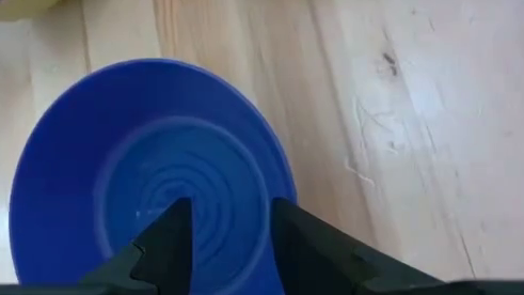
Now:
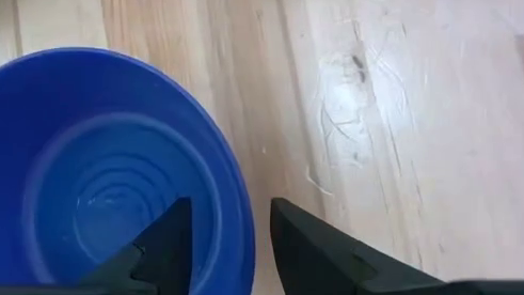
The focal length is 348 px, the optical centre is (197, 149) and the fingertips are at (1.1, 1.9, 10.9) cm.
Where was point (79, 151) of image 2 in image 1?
[141, 150]
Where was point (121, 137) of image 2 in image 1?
[177, 138]
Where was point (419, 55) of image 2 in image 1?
[448, 48]
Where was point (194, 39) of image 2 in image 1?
[238, 49]
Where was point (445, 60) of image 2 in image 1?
[474, 51]
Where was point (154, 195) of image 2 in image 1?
[207, 186]
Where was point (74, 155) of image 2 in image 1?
[137, 154]
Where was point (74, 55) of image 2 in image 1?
[139, 65]
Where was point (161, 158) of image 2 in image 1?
[213, 153]
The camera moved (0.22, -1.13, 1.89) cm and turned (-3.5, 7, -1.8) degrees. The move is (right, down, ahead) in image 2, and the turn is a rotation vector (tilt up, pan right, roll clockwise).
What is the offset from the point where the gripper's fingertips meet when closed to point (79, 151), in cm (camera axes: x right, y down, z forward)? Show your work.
Same point in image 1: (141, 150)
Lens distortion: small
Without the rotation = (141, 150) rotated by (3.5, -7, 1.8) degrees = (96, 126)
Shift in y = 126 - 151 = -25 px
Pixels from centre = 126 - 149 = -23 px
Depth = (focal length * move down - pixels from centre * move ahead) / shift = (348 * (-1.13) - (-23) * 1.89) / (-25) = (-393.24 - (-43.47)) / (-25) = -349.77 / (-25) = 14.0 cm
Right of the camera = (x - centre x) * depth / focal length = (79 - 197) * 14.0 / 348 = -4.7 cm
Down from the camera = (y - centre y) * depth / focal length = (151 - 149) * 14.0 / 348 = 0.1 cm
From the fingertips = (right, down, depth) - fingertips = (-4.7, 0.1, 14.0) - (1.1, 1.9, 10.9) = (-5.8, -1.8, 3.1) cm
Is that point where the fingertips would close? no
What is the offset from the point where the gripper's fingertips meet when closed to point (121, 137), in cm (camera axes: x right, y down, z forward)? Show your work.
Same point in image 1: (177, 138)
Lens distortion: small
Without the rotation = (177, 138) rotated by (3.5, -7, 1.8) degrees = (134, 115)
Shift in y = 115 - 137 = -22 px
Pixels from centre = 115 - 149 = -34 px
Depth = (focal length * move down - pixels from centre * move ahead) / shift = (348 * (-1.13) - (-34) * 1.89) / (-22) = (-393.24 - (-64.26)) / (-22) = -328.98 / (-22) = 15.0 cm
Right of the camera = (x - centre x) * depth / focal length = (121 - 197) * 15.0 / 348 = -3.3 cm
Down from the camera = (y - centre y) * depth / focal length = (137 - 149) * 15.0 / 348 = -0.5 cm
From the fingertips = (right, down, depth) - fingertips = (-3.3, -0.5, 15.0) - (1.1, 1.9, 10.9) = (-4.4, -2.4, 4.1) cm
Is that point where the fingertips would close? no
